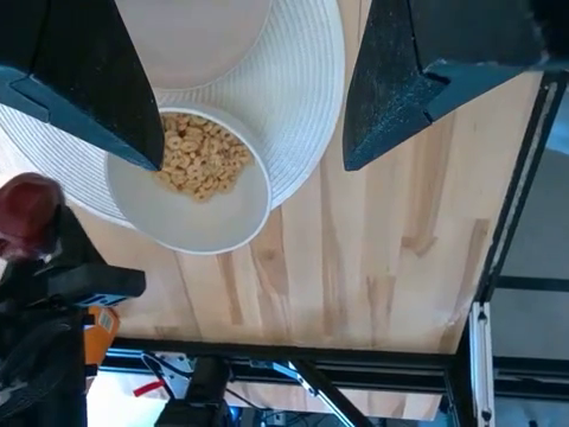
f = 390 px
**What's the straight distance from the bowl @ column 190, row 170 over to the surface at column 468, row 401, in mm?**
Roughly 445mm.

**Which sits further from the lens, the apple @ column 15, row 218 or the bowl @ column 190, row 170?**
The bowl is further.

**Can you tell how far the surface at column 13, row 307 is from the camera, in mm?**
I'd say 302mm.

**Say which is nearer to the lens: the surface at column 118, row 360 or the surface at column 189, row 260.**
The nearer one is the surface at column 189, row 260.

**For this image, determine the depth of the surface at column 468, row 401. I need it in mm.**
It's about 489mm away.

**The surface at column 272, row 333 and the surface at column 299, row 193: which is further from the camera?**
I think the surface at column 272, row 333.

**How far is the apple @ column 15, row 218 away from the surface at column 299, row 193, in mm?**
My estimate is 259mm.

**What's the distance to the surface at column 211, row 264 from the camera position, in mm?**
That's 493mm.

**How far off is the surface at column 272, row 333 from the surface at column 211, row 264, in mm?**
Approximately 154mm.

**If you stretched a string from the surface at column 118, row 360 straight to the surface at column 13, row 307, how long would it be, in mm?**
Somewhere around 376mm.

